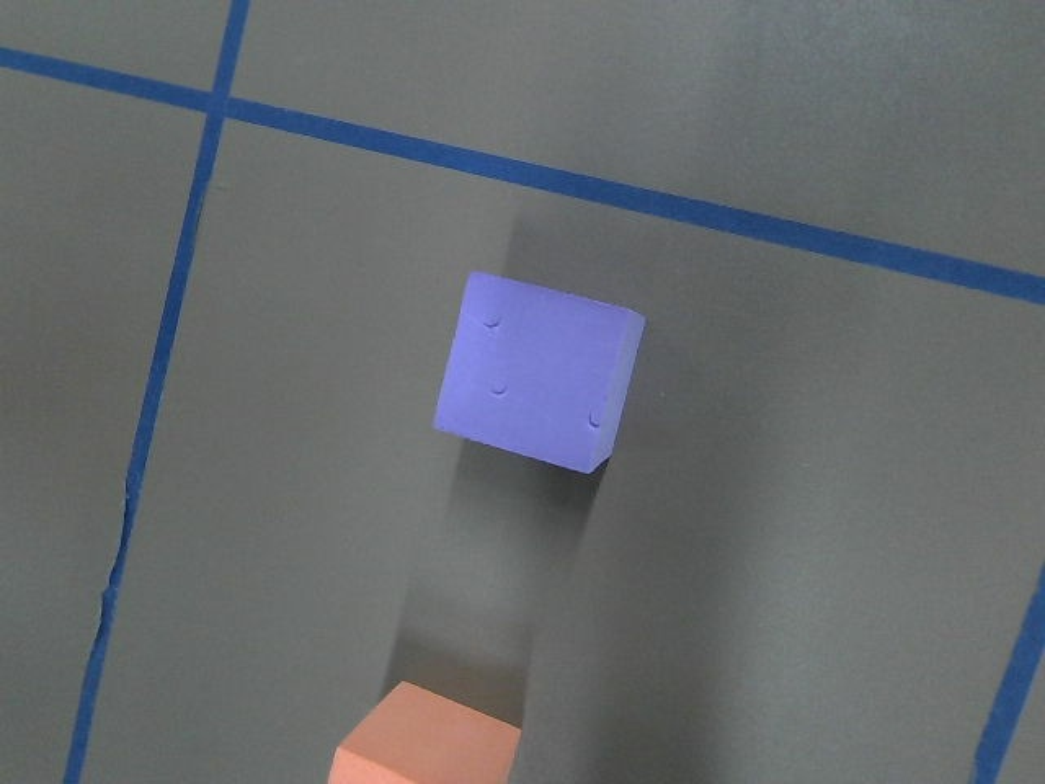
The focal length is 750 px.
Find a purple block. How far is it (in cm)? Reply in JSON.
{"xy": [536, 371], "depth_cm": 26.8}
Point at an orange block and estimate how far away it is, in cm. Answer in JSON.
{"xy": [428, 743], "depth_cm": 30.8}
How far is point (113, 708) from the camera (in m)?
0.395
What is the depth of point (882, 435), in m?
0.295
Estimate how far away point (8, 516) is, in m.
0.406
